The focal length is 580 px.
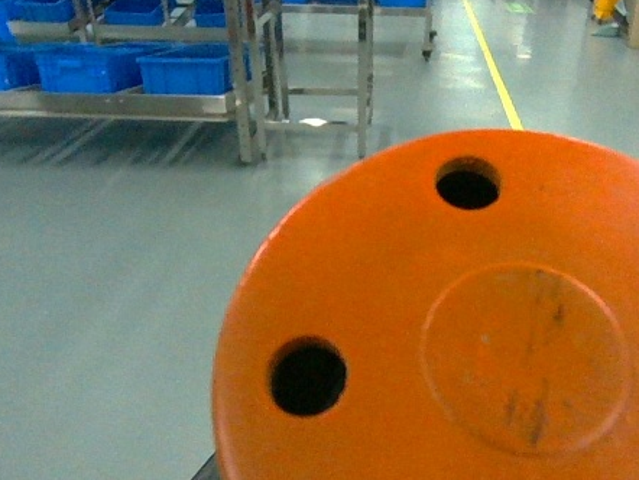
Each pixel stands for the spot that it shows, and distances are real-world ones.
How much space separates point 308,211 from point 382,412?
31 millimetres

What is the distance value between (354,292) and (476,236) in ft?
0.061

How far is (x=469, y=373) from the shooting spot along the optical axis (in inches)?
2.69

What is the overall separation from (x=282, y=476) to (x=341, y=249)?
0.030 m

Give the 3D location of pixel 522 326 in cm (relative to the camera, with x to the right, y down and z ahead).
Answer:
(2.5, 1.1, 7.0)

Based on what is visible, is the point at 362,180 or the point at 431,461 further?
the point at 362,180

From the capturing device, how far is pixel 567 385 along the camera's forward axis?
0.066m

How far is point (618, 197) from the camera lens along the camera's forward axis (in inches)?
3.05

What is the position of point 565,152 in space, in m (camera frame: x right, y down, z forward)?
(0.037, -0.013, 0.083)

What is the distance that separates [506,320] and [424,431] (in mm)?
17

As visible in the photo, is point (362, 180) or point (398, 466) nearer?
point (398, 466)

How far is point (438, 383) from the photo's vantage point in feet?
0.226

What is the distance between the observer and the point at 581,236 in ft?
0.248

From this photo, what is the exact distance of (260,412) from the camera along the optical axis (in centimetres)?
7.2

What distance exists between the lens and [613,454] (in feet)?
0.203

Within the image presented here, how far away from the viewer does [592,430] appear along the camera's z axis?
6.3cm

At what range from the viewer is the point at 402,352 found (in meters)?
0.072

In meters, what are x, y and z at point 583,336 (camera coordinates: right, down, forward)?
(0.032, 0.012, 0.068)
